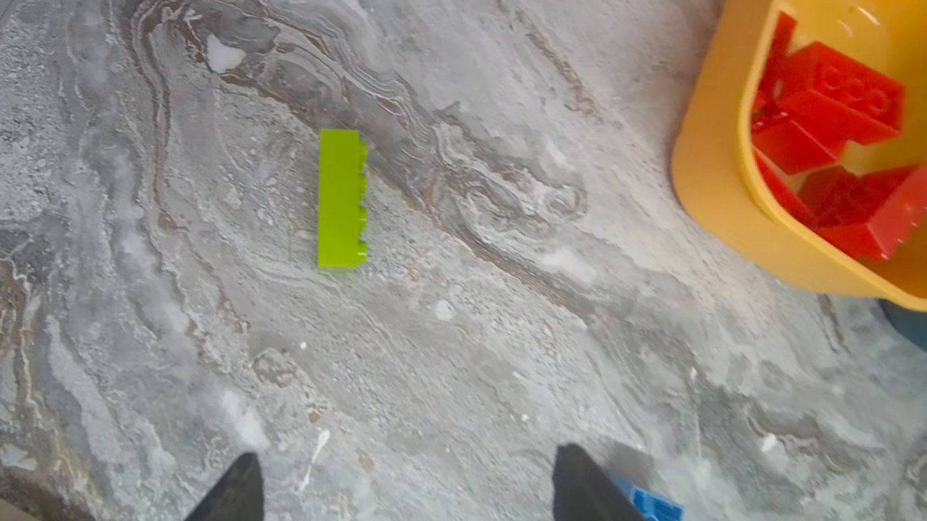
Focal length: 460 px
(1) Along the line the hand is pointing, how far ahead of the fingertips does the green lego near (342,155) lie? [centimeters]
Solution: about 14.7 centimeters
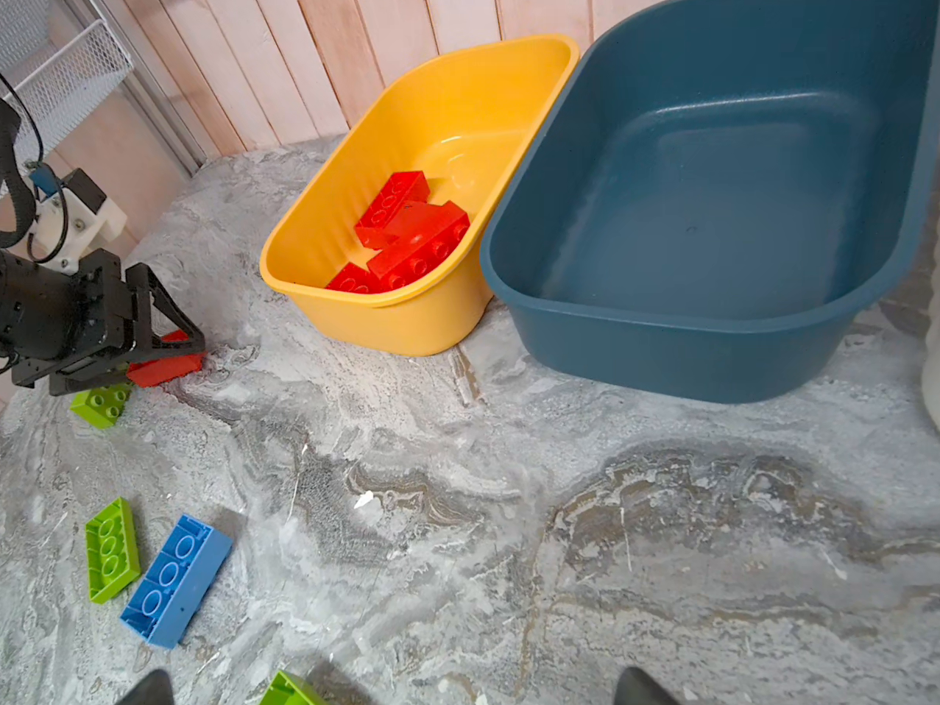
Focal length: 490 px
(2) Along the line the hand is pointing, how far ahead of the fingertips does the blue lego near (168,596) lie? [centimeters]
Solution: about 15.5 centimeters
